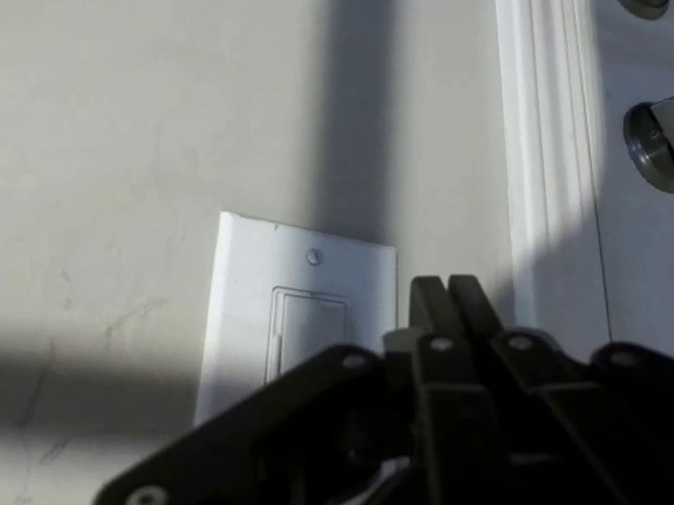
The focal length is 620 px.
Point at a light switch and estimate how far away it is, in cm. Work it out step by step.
Pixel: (306, 321)
Opposite edges: (270, 334), (352, 342)
Size in pixels = √((352 − 270)² + (342 − 334)²) = 82 px
Physical size ≈ 3.5 cm
Distance from the camera = focal length × physical size / size in pixels = 620 × 3.5 / 82 = 26.5 cm
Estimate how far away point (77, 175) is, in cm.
23.7
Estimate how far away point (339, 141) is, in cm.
29.2
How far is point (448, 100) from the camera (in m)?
0.330
